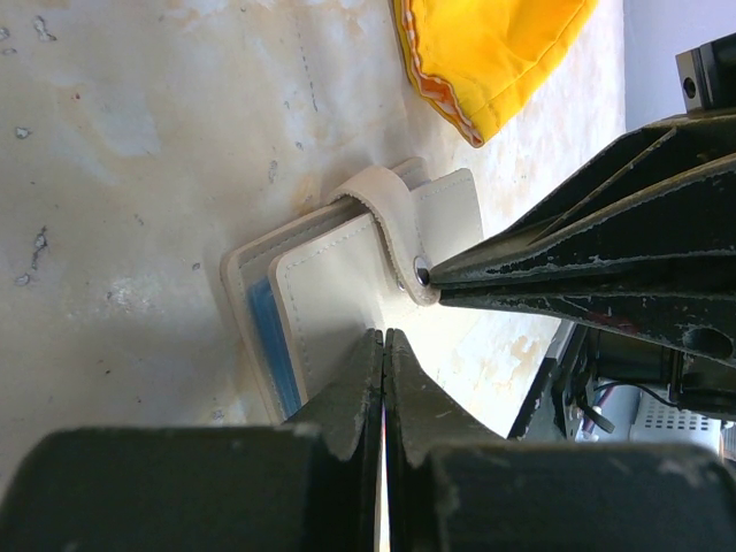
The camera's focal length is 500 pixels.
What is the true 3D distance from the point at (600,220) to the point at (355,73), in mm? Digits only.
93
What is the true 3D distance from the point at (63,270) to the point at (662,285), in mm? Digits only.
124
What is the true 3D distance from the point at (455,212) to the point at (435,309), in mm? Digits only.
39
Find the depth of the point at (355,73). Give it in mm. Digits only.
162
